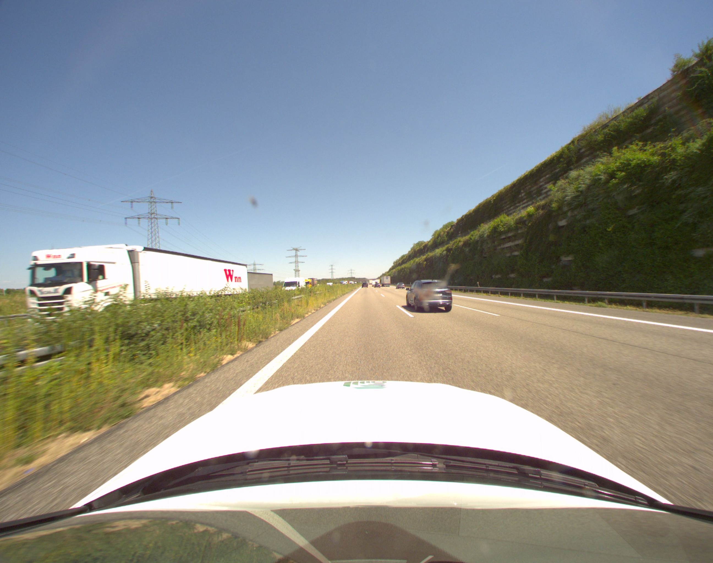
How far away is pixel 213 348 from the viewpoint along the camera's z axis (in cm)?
557

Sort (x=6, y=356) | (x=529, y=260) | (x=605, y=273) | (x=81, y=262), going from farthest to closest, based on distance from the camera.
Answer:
(x=529, y=260) > (x=605, y=273) > (x=81, y=262) > (x=6, y=356)

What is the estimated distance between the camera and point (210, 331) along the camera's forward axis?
639 centimetres

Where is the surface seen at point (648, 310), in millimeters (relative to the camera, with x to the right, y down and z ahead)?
(12908, 1353, 12011)

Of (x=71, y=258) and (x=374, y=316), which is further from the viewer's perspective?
(x=71, y=258)

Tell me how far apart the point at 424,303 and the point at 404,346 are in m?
6.30

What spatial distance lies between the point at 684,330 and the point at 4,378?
1374 cm

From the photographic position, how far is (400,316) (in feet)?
38.8

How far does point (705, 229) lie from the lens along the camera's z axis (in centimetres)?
1284

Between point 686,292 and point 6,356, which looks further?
point 686,292

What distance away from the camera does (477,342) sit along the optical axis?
6550mm

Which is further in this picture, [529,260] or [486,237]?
[486,237]

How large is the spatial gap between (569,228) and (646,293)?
28.0ft

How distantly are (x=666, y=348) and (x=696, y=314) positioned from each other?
819 cm

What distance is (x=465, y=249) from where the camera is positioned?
45633 millimetres

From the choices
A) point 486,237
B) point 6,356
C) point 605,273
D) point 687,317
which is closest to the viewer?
point 6,356

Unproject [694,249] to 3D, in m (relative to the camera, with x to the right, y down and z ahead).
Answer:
(16.82, -1.50, 13.46)

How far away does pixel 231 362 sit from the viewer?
5244 millimetres

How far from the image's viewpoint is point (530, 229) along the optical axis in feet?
90.0

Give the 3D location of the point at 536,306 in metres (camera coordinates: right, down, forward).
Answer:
(10.02, 1.53, 15.30)

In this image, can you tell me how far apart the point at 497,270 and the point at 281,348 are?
1279 inches

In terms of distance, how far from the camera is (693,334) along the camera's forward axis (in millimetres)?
7065

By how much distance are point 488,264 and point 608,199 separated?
17.4 meters
